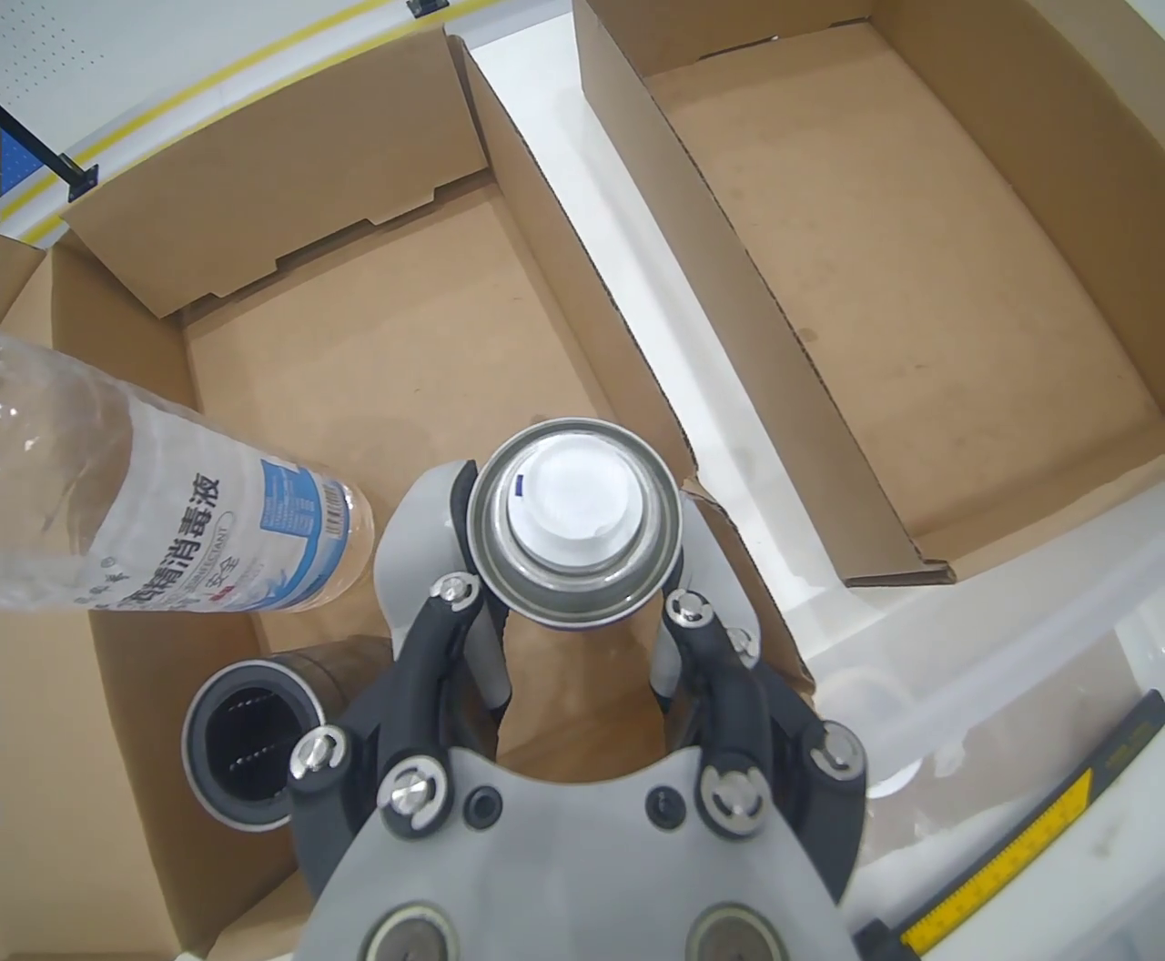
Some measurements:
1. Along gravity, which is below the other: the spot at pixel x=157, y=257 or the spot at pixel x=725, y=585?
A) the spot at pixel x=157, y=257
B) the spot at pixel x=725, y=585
A
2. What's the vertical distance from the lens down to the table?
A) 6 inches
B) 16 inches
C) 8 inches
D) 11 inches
C
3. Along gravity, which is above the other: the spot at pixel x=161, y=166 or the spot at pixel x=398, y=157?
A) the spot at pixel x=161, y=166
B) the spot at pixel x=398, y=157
A
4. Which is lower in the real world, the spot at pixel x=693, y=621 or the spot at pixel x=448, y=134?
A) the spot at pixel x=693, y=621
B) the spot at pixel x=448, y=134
B
